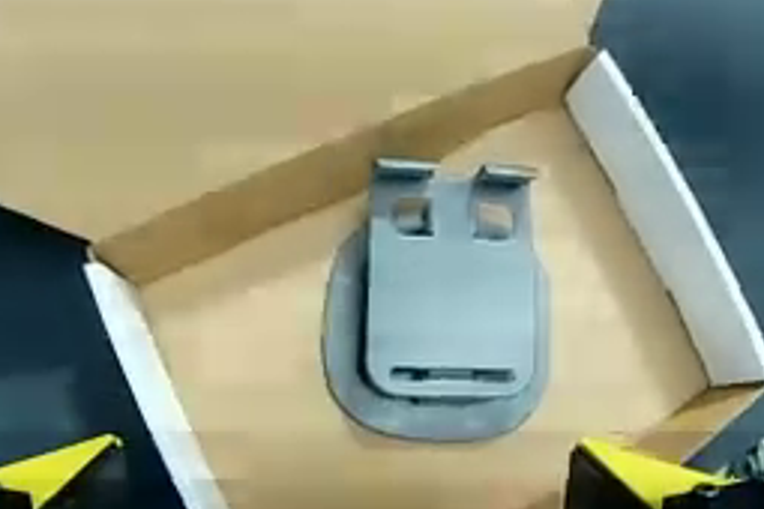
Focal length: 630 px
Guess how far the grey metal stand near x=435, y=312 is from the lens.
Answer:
Its depth is about 0.205 meters.
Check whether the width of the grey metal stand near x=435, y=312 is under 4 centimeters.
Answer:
Nope.
